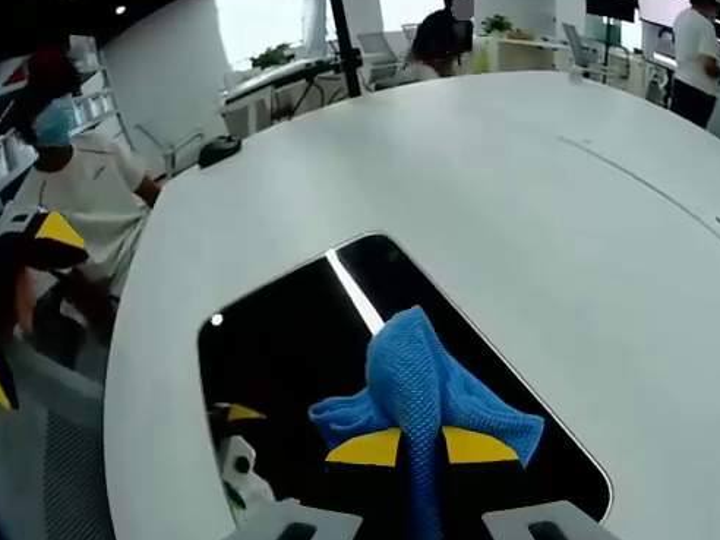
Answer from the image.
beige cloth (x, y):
not in this picture
